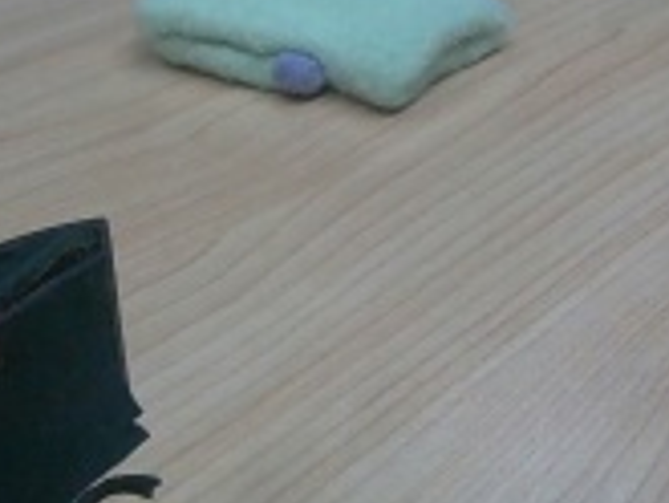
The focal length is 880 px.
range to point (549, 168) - 22.6 cm
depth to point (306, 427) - 16.9 cm
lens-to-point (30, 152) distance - 26.5 cm
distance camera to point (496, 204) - 21.6 cm
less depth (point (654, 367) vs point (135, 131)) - point (654, 367)
